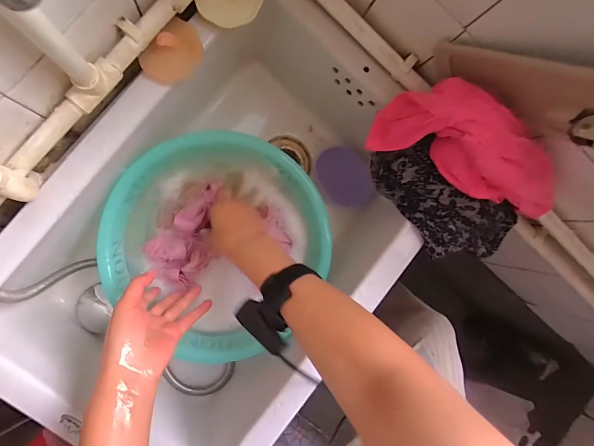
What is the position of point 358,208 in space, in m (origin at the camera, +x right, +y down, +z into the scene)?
(0.109, -0.026, 0.637)

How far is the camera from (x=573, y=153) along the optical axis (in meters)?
0.406

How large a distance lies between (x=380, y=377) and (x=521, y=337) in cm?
87.8

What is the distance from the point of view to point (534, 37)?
37.0 centimetres

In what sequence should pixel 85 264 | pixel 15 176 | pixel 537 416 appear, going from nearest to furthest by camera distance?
1. pixel 15 176
2. pixel 85 264
3. pixel 537 416

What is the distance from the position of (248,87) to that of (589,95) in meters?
0.443

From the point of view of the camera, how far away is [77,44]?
12.16 inches

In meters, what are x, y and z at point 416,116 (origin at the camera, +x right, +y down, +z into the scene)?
(0.132, -0.120, 0.399)

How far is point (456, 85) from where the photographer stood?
372mm

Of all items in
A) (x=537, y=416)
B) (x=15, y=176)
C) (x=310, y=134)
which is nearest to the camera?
(x=15, y=176)

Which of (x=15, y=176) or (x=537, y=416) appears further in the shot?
(x=537, y=416)

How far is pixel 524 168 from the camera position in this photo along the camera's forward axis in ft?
1.278

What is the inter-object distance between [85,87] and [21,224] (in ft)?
0.562

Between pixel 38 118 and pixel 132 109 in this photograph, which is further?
pixel 132 109

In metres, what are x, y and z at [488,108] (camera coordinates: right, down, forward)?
(0.186, -0.112, 0.353)

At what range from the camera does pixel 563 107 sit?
0.342 meters

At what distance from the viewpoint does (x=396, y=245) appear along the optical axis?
45.9cm

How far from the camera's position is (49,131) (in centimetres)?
33.2

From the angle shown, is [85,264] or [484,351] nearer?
[85,264]

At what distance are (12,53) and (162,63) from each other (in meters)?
0.145

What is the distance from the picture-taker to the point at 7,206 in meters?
0.346

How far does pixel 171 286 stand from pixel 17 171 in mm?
261

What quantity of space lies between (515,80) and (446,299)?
90.5cm
